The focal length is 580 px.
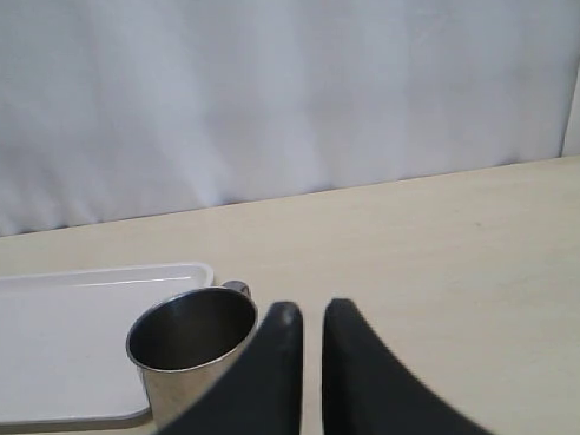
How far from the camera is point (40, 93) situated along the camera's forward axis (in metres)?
0.659

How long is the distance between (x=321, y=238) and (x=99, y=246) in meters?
0.260

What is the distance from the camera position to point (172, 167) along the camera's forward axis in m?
0.708

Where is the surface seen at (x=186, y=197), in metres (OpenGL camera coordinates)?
(-0.129, 0.025, -0.729)

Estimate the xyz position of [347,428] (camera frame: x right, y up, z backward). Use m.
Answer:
(0.008, -0.029, -0.080)

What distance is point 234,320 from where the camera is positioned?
40.1 centimetres

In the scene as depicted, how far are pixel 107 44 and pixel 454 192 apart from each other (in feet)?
1.382

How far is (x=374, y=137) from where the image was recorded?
70.0cm

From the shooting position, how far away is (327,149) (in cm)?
70.5

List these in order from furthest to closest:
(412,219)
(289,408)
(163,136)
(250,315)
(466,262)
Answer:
(163,136)
(412,219)
(466,262)
(250,315)
(289,408)

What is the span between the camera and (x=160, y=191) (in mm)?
724

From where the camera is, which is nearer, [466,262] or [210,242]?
[466,262]

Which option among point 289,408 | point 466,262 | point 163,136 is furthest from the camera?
point 163,136

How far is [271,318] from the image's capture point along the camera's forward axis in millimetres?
106

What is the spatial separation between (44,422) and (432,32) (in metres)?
0.531

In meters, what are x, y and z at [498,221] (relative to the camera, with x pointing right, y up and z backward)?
(0.214, -0.004, -0.599)

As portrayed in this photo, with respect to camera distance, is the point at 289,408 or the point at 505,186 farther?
the point at 505,186

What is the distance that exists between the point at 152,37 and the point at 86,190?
0.692ft

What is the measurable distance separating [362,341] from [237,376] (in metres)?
0.023

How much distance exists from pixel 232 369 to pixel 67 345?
46.5 centimetres

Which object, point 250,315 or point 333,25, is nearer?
point 250,315

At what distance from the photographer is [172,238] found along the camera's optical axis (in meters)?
0.668

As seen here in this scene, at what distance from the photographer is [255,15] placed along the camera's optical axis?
2.052ft
